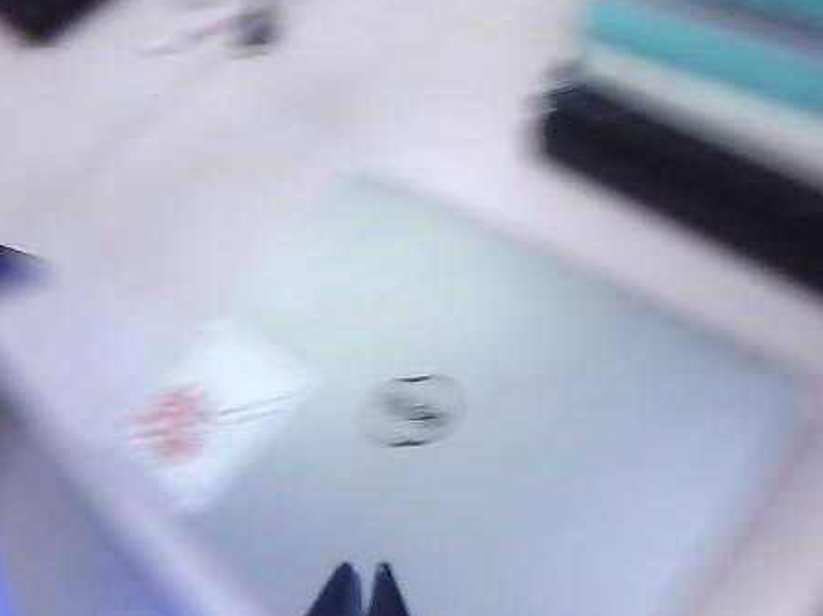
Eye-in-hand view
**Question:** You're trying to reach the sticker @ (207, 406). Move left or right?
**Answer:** The sticker @ (207, 406)? left.

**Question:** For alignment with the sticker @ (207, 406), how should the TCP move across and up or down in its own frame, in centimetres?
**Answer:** Go 13.7 cm left and 24.8 cm down.

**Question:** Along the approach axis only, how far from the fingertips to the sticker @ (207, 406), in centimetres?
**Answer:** Estimated 30.3 cm.

